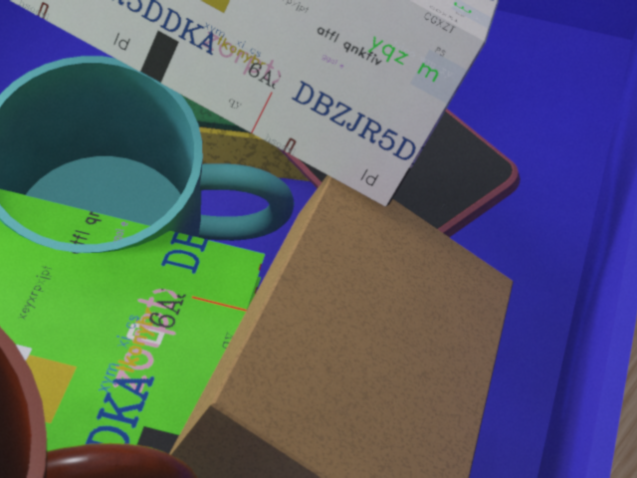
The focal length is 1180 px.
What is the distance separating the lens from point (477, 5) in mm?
400

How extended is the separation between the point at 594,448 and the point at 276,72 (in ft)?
0.54

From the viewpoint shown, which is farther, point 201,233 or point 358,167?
point 201,233

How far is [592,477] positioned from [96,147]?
28.4 centimetres

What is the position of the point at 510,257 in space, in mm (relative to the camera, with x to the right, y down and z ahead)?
(94, 9, 584)

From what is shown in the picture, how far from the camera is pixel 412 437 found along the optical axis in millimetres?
338

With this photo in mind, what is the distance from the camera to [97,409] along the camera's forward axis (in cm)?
36.5

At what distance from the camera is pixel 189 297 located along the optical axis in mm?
406

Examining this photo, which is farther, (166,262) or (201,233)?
(201,233)

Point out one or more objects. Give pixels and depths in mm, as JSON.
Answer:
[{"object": "box", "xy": [354, 353], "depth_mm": 350}, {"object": "mug", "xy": [113, 155], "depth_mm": 512}]

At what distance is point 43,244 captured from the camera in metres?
0.41

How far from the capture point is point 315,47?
1.266 ft

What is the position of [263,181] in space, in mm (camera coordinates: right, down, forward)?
(-21, -22, 445)

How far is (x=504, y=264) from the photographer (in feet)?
1.91

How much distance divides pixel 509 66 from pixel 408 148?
1.051ft

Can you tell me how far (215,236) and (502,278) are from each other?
12.5 centimetres

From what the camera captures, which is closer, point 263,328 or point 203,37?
point 263,328

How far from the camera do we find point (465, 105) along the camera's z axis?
66.7 centimetres
